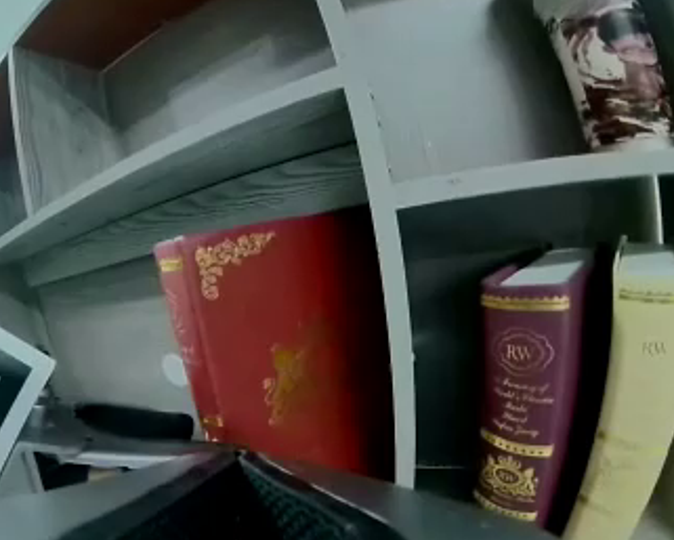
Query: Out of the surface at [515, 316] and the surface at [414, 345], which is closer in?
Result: the surface at [515, 316]
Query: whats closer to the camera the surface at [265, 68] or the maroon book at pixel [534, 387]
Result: the maroon book at pixel [534, 387]
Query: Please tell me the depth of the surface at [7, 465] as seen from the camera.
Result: 57 millimetres
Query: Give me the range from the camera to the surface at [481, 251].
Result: 275 millimetres
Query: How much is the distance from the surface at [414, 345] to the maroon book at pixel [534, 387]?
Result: 158 millimetres
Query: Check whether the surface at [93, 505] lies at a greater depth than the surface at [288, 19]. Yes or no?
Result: no
